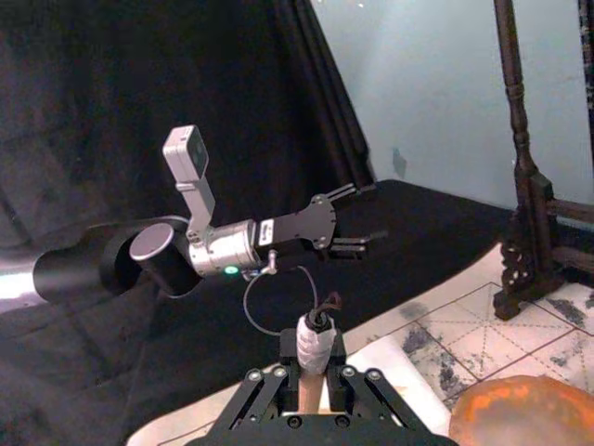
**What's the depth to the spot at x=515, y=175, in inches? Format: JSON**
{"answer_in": 12.6}

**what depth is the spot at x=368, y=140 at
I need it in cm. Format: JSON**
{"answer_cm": 92.4}

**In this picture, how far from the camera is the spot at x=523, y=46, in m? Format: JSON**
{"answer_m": 0.407}

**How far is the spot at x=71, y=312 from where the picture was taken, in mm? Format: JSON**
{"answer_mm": 852}

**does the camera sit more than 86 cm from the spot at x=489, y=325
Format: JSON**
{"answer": false}

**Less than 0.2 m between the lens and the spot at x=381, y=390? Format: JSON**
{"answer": true}

